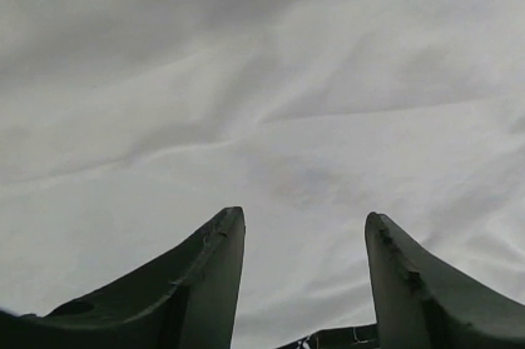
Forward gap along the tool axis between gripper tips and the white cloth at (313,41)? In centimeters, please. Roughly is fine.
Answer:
9
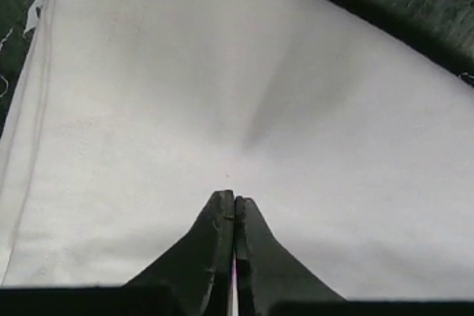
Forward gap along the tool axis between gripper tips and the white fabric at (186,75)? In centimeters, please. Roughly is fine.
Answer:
3
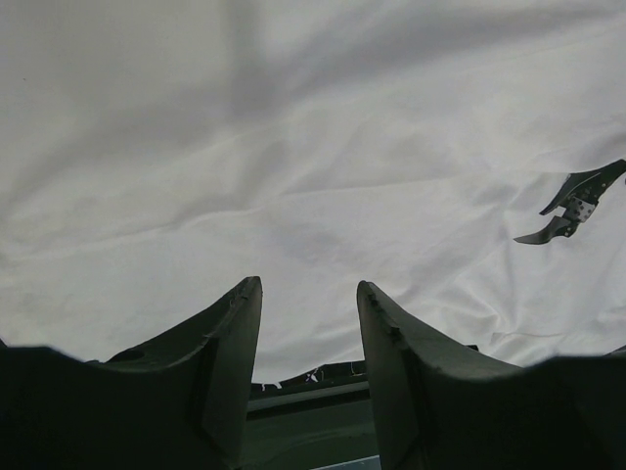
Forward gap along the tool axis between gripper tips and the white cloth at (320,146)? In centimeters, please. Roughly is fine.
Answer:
10
